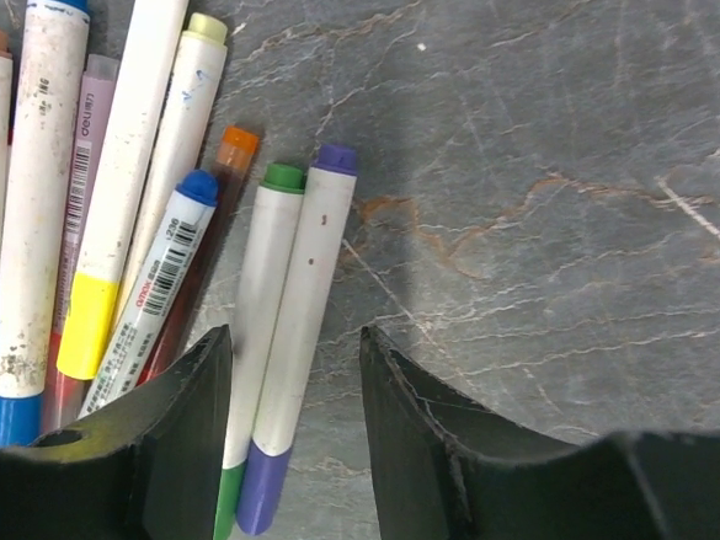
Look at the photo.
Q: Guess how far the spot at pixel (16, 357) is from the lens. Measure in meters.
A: 0.14m.
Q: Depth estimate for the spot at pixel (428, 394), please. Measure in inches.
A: 4in.
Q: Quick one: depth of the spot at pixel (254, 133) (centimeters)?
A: 15cm.
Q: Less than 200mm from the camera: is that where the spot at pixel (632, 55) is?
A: Yes.
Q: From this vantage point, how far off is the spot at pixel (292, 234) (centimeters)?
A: 15cm.
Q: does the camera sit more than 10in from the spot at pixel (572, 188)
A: No.
